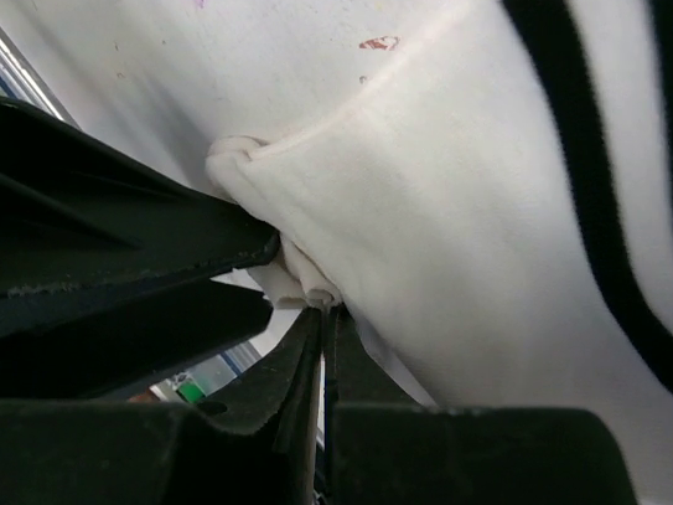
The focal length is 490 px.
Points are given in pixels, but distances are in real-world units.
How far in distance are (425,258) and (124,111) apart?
0.145m

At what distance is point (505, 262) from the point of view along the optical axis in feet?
0.291

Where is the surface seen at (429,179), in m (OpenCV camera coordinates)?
(0.017, -0.013, 0.089)

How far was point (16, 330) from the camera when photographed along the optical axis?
107mm

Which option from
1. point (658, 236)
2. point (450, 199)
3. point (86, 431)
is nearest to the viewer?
point (86, 431)

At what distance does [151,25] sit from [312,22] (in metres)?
0.066

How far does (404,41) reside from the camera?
7.3 centimetres

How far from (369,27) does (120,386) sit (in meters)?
0.118

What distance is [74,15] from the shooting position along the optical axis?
164 millimetres

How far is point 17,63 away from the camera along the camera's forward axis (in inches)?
10.53

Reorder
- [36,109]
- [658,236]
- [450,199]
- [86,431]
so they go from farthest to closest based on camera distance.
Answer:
[36,109], [450,199], [658,236], [86,431]

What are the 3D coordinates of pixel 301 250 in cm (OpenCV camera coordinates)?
(-1.0, -0.1, 13.7)

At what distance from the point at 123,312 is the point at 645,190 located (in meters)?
0.144

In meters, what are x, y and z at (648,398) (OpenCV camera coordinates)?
(0.055, 0.026, 0.084)

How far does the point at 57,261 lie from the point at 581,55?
0.113m

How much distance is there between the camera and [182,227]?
0.428 feet

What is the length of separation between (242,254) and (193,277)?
14 mm

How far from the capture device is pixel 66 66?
0.210m

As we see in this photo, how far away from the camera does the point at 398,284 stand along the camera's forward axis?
119 millimetres

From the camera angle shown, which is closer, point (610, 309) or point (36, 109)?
point (610, 309)

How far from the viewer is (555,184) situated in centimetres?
7.0

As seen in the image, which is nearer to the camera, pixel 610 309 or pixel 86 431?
pixel 86 431

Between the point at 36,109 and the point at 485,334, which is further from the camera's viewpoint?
the point at 36,109
